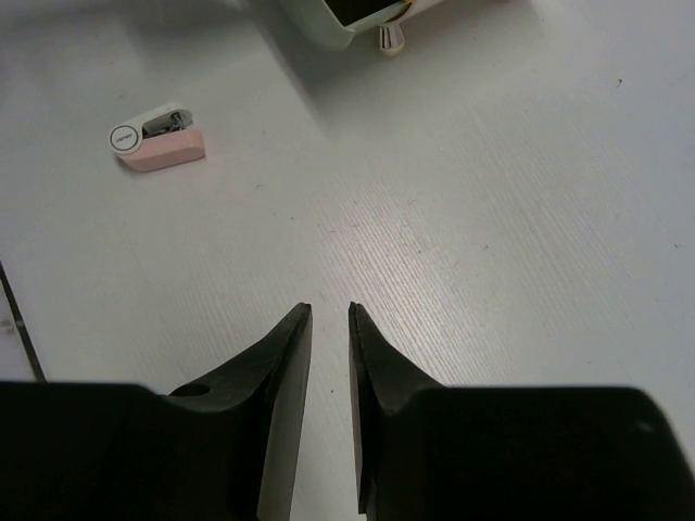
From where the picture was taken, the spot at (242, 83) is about 36.2 centimetres away.
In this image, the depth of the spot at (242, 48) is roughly 36.8 centimetres.
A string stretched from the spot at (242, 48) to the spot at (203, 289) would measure 21.3 centimetres.
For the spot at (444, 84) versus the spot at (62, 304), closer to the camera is the spot at (62, 304).
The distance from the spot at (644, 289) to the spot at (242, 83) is 37.2 centimetres.
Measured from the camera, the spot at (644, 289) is 33.6 centimetres away.
